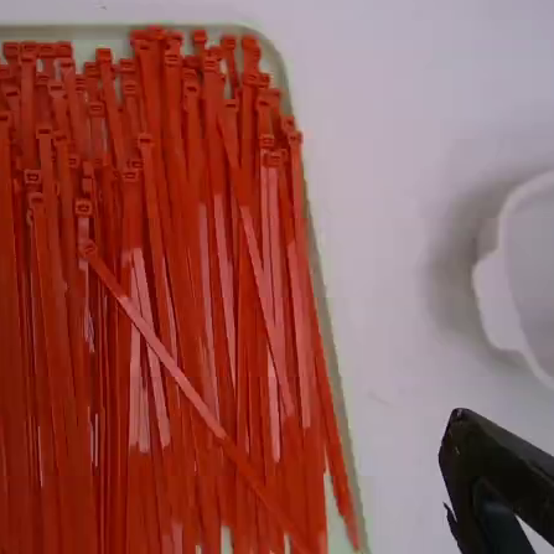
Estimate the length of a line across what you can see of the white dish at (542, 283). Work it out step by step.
Real size ≈ 12.5 cm
Opposite edges: (531, 179), (531, 371)
Size in pixels = 371 − 179 = 192 px
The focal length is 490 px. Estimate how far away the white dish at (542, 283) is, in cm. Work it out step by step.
Distance from the camera = focal length × real size ÷ size in pixels = 490 × 12.5 ÷ 192 = 31.9 cm
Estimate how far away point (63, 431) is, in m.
0.249
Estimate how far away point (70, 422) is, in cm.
25.0
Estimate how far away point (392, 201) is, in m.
0.330
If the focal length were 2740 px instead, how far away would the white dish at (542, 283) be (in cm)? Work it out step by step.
Distance from the camera = focal length × real size ÷ size in pixels = 2740 × 12.5 ÷ 192 = 178.4 cm
